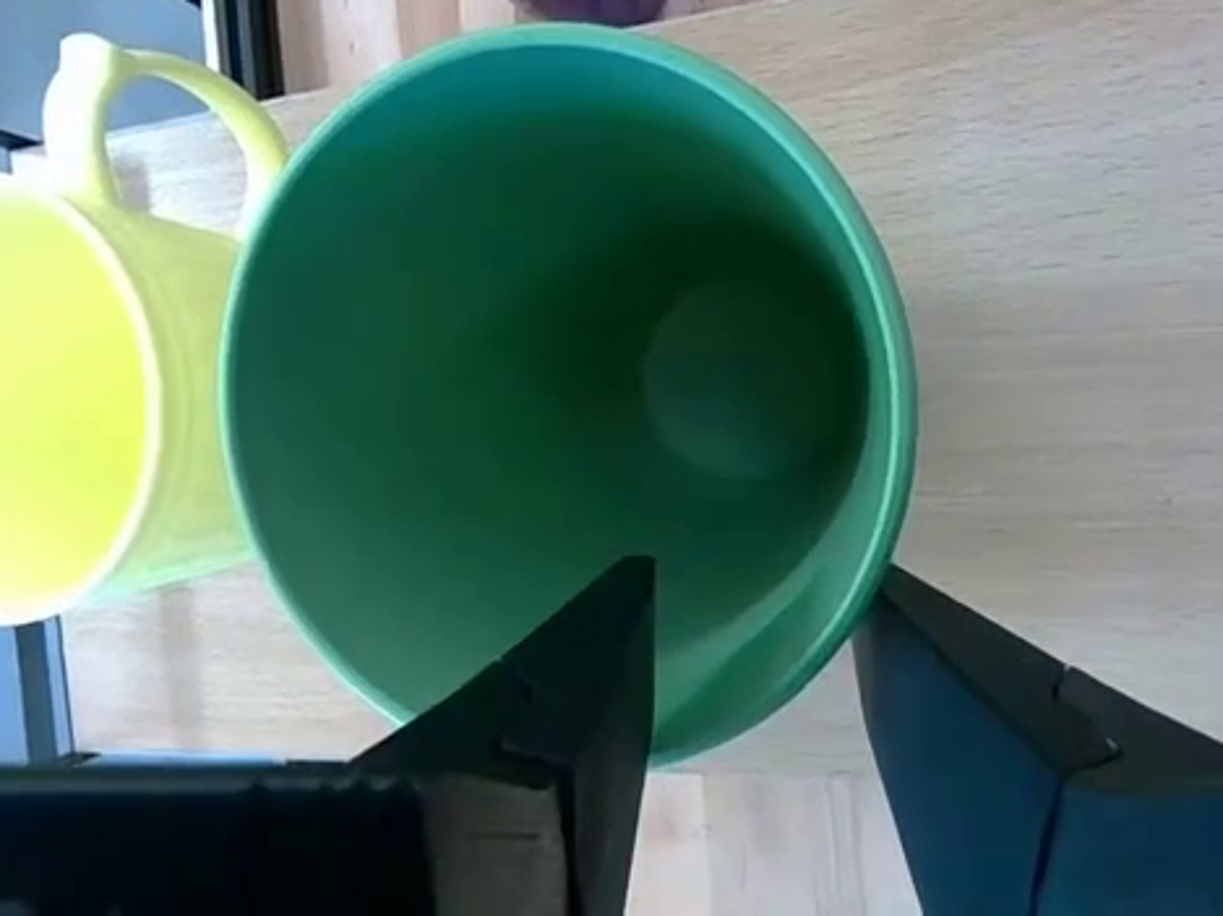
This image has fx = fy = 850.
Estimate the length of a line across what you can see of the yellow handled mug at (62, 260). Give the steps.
Physical size ≈ 11.8 cm
Edges: (27, 620), (85, 35)
Size in pixels = √((85 − 27)² + (620 − 35)²) = 588 px
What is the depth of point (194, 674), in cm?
26.5
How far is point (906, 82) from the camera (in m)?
0.200
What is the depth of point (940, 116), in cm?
19.9
